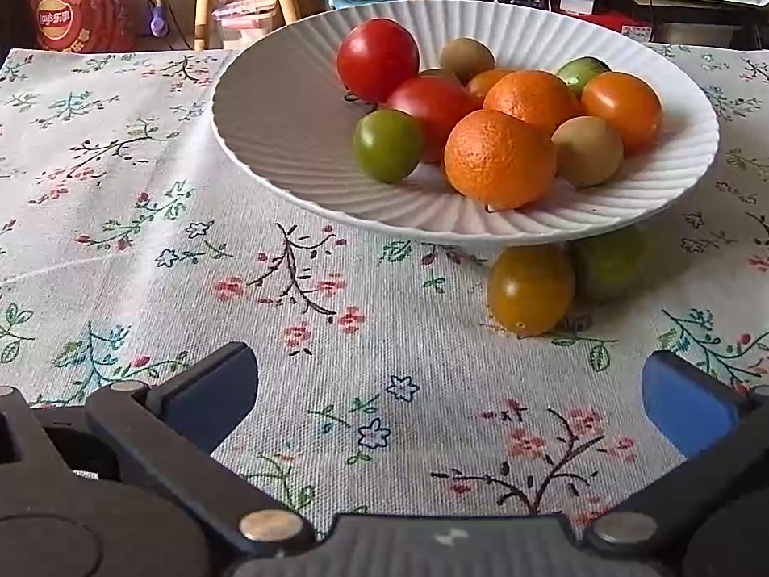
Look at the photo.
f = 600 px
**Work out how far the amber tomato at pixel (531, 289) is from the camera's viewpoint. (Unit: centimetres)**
about 18.1 centimetres

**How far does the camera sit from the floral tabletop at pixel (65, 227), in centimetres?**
about 21.5 centimetres

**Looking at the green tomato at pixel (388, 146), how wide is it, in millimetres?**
about 26 millimetres

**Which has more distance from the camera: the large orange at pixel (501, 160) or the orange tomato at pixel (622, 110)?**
the orange tomato

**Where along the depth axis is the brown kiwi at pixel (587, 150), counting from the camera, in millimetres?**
about 208 millimetres

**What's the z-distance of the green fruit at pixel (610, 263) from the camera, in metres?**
about 0.193 metres

